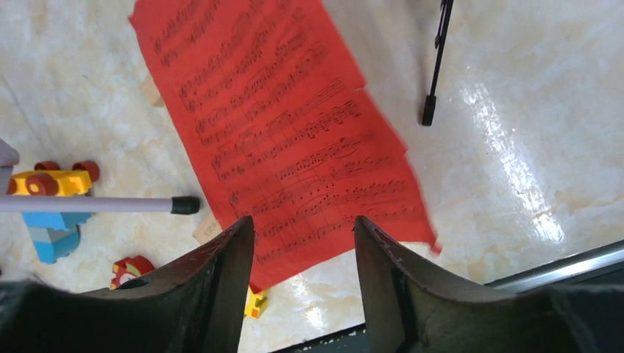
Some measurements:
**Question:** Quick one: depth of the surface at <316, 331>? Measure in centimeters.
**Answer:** Its depth is about 30.8 centimeters.

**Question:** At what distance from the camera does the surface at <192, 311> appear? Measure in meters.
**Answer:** Looks like 0.071 meters.

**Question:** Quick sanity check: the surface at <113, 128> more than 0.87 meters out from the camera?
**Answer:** Nope

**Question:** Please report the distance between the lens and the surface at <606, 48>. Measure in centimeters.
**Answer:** Somewhere near 21.0 centimeters.

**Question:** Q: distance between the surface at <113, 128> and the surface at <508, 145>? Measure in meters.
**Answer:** About 0.385 meters.

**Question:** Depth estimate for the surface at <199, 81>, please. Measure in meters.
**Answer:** Roughly 0.290 meters.

